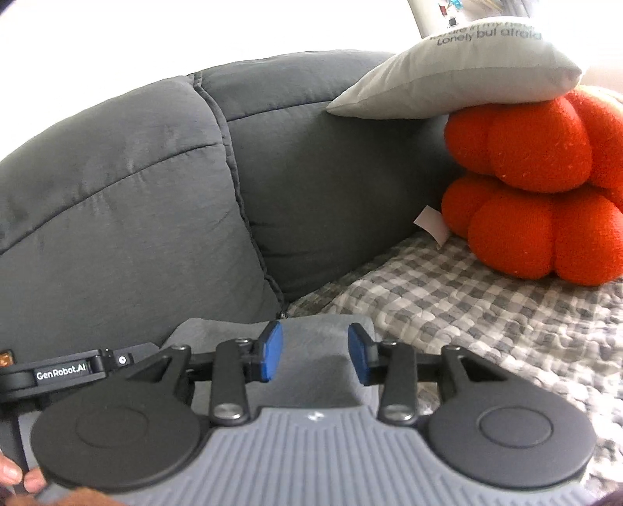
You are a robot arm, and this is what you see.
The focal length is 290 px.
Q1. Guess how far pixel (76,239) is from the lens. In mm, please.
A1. 275 mm

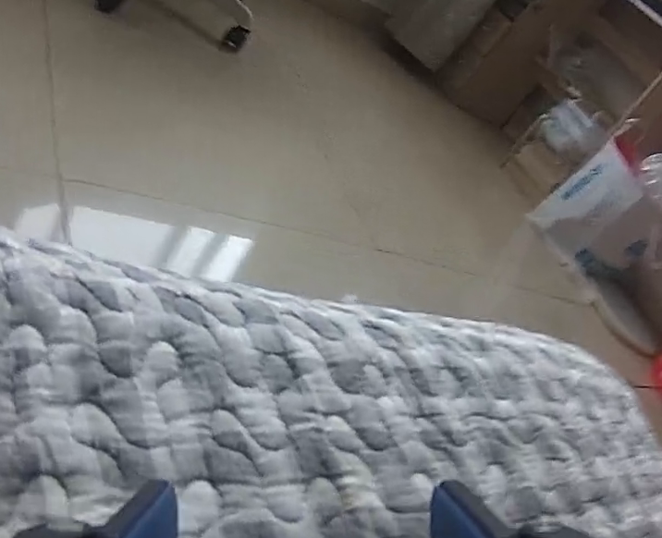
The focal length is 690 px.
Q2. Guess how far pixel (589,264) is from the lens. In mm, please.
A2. 1865 mm

